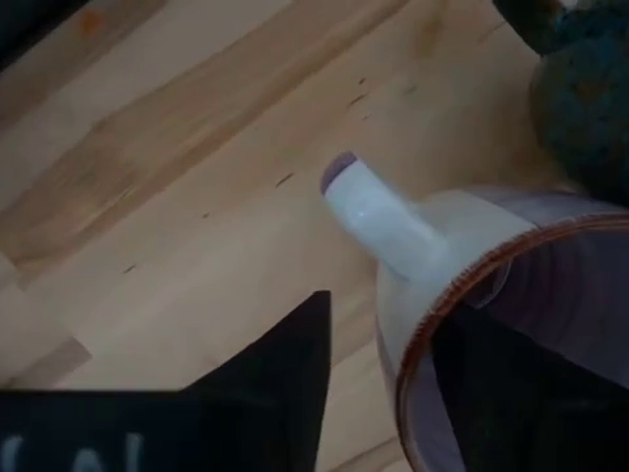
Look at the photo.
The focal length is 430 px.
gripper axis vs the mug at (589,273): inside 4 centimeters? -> No.
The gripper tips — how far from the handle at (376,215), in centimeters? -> Approximately 2.7 centimeters.
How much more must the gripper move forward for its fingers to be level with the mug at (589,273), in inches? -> Approximately 1.0 inches.
